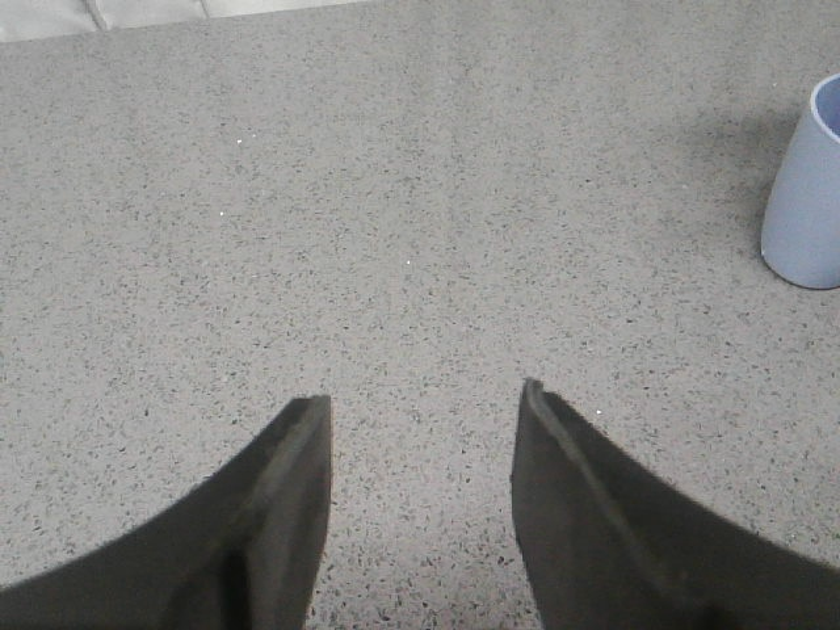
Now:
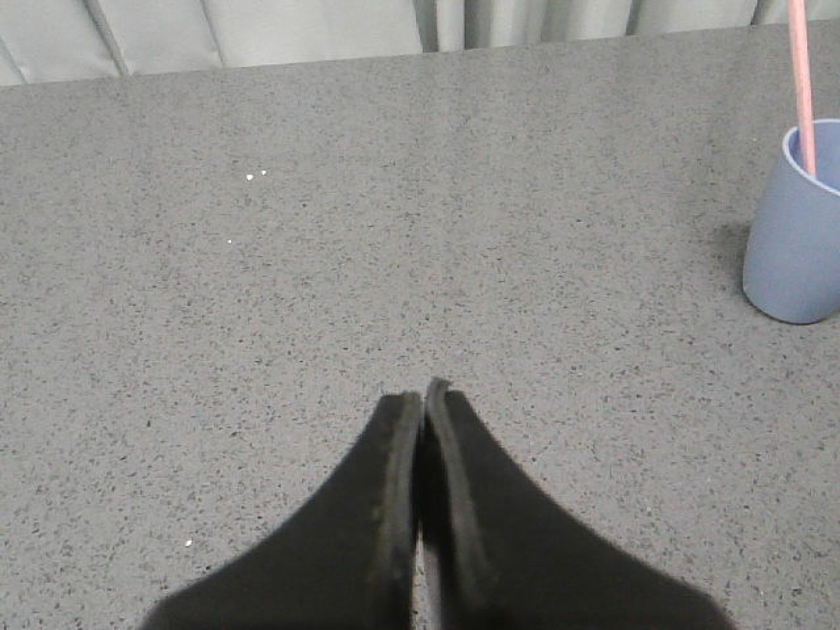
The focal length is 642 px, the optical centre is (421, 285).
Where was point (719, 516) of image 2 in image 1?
[735, 498]
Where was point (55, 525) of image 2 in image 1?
[57, 522]
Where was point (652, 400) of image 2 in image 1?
[666, 376]
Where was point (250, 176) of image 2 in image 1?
[239, 140]
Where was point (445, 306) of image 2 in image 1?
[449, 279]
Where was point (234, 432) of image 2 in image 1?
[234, 420]
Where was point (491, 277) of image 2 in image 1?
[496, 246]
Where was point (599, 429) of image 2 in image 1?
[610, 409]
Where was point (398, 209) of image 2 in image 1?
[397, 173]
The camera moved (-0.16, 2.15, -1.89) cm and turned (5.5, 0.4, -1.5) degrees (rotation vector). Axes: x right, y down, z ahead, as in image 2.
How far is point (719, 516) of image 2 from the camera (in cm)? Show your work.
Match in image 1: (735, 498)
Lens distortion: small
With the camera's turn undone = (735, 498) rotated by (-5.5, -0.4, 1.5) degrees = (735, 577)
Parallax in y = 577 - 516 = 61 px
Pixels from centre = 577 - 285 = 292 px
Depth = (focal length · move down - pixels from centre · move ahead) / parallax = (642 · 2.15 - 292 · (-1.89)) / 61 = (1380.3 - (-551.88)) / 61 = 1932.18 / 61 = 31.7 cm
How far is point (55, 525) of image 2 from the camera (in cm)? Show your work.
Match in image 1: (57, 522)
Lens distortion: small
With the camera's turn undone = (57, 522) rotated by (-5.5, -0.4, 1.5) degrees = (29, 586)
Parallax in y = 586 - 525 = 61 px
Pixels from centre = 586 - 285 = 301 px
Depth = (focal length · move down - pixels from centre · move ahead) / parallax = (642 · 2.15 - 301 · (-1.89)) / 61 = (1380.3 - (-568.89)) / 61 = 1949.19 / 61 = 32.0 cm
